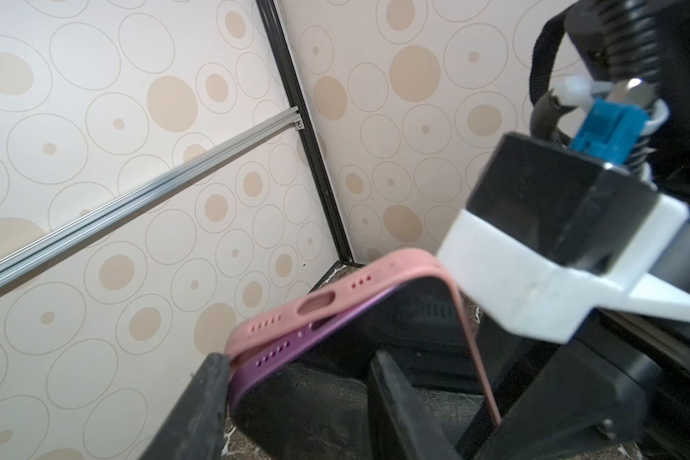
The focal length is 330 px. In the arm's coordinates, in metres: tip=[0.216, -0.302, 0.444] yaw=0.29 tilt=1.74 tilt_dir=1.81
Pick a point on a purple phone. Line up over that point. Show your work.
Purple phone: at (293, 344)
Where the gripper would land: (294, 372)
Offset right in the picture ≈ 0.003 m
Offset up in the picture ≈ -0.003 m
Picture right, in the arm's axes = (cos(yaw), sin(yaw)) = (cos(0.29), sin(0.29)) = (0.958, 0.286)
Picture up, in the arm's axes = (-sin(yaw), cos(yaw)) = (-0.286, 0.958)
Move = offset right * picture right + offset up * picture up = 0.003 * (0.958, 0.286) + (-0.003) * (-0.286, 0.958) = (0.004, -0.002) m
Target = tip + move = (0.216, -0.302) + (0.004, -0.002) = (0.220, -0.304) m
Distance to move = sqrt(0.004^2 + (-0.002)^2) = 0.004 m
Lined up already (within 0.02 m)? 0.004 < 0.02, so yes
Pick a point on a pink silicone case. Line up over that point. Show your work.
Pink silicone case: at (403, 265)
Where the gripper would land: (294, 372)
Offset right in the picture ≈ 0.039 m
Offset up in the picture ≈ 0.004 m
Picture right, in the arm's axes = (cos(yaw), sin(yaw)) = (cos(0.29), sin(0.29)) = (0.958, 0.286)
Picture up, in the arm's axes = (-sin(yaw), cos(yaw)) = (-0.286, 0.958)
Move = offset right * picture right + offset up * picture up = 0.039 * (0.958, 0.286) + 0.004 * (-0.286, 0.958) = (0.036, 0.015) m
Target = tip + move = (0.216, -0.302) + (0.036, 0.015) = (0.252, -0.287) m
Distance to move = sqrt(0.036^2 + 0.015^2) = 0.039 m
Lined up already (within 0.02 m)? 0.039 >= 0.02, so no
